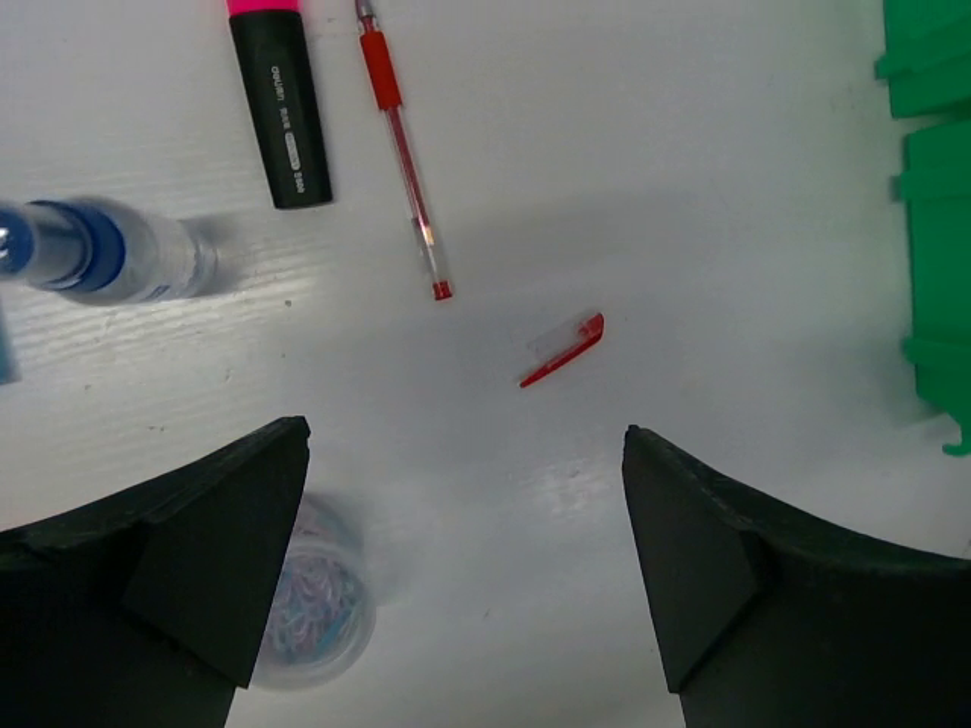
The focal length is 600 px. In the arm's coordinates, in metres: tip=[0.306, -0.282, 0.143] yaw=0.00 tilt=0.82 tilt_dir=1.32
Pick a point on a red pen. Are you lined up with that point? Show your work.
Red pen: pixel (372, 38)
Where the gripper would land if it went straight down: (401, 381)
Error right in the picture ≈ -0.013 m
Error up in the picture ≈ 0.143 m
Picture right, in the arm's axes = (cos(yaw), sin(yaw)) = (cos(0.00), sin(0.00)) = (1.000, 0.000)
Picture up, in the arm's axes = (-sin(yaw), cos(yaw)) = (0.000, 1.000)
Move = error right × picture right + error up × picture up = -0.013 × (1.000, 0.000) + 0.143 × (0.000, 1.000) = (-0.013, 0.143) m
Target = tip + move = (0.306, -0.282) + (-0.013, 0.143) = (0.293, -0.139) m
Length of the move = √((-0.013)² + 0.143²) = 0.144 m
Lined up (within 0.02 m)? 0.144 ≥ 0.02, so no
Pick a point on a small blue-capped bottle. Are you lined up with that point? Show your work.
Small blue-capped bottle: pixel (96, 251)
Where the gripper would land if it went straight down: (401, 381)
Error right in the picture ≈ -0.087 m
Error up in the picture ≈ 0.046 m
Picture right, in the arm's axes = (cos(yaw), sin(yaw)) = (cos(0.00), sin(0.00)) = (1.000, 0.000)
Picture up, in the arm's axes = (-sin(yaw), cos(yaw)) = (0.000, 1.000)
Move = error right × picture right + error up × picture up = -0.087 × (1.000, 0.000) + 0.046 × (0.000, 1.000) = (-0.087, 0.046) m
Target = tip + move = (0.306, -0.282) + (-0.087, 0.046) = (0.219, -0.236) m
Length of the move = √((-0.087)² + 0.046²) = 0.098 m
Lined up (within 0.02 m)? 0.098 ≥ 0.02, so no
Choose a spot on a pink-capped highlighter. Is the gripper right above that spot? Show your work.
Pink-capped highlighter: pixel (267, 26)
Where the gripper would land if it went straight down: (401, 381)
Error right in the picture ≈ -0.052 m
Error up in the picture ≈ 0.140 m
Picture right, in the arm's axes = (cos(yaw), sin(yaw)) = (cos(0.00), sin(0.00)) = (1.000, 0.000)
Picture up, in the arm's axes = (-sin(yaw), cos(yaw)) = (0.000, 1.000)
Move = error right × picture right + error up × picture up = -0.052 × (1.000, 0.000) + 0.140 × (0.000, 1.000) = (-0.052, 0.140) m
Target = tip + move = (0.306, -0.282) + (-0.052, 0.140) = (0.254, -0.142) m
Length of the move = √((-0.052)² + 0.140²) = 0.149 m
Lined up (within 0.02 m)? 0.149 ≥ 0.02, so no
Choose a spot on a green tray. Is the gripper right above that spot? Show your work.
Green tray: pixel (926, 64)
Where the gripper would land if it went straight down: (401, 381)
Error right in the picture ≈ 0.240 m
Error up in the picture ≈ 0.148 m
Picture right, in the arm's axes = (cos(yaw), sin(yaw)) = (cos(0.00), sin(0.00)) = (1.000, 0.000)
Picture up, in the arm's axes = (-sin(yaw), cos(yaw)) = (0.000, 1.000)
Move = error right × picture right + error up × picture up = 0.240 × (1.000, 0.000) + 0.148 × (0.000, 1.000) = (0.240, 0.148) m
Target = tip + move = (0.306, -0.282) + (0.240, 0.148) = (0.546, -0.134) m
Length of the move = √(0.240² + 0.148²) = 0.282 m
Lined up (within 0.02 m)? 0.282 ≥ 0.02, so no
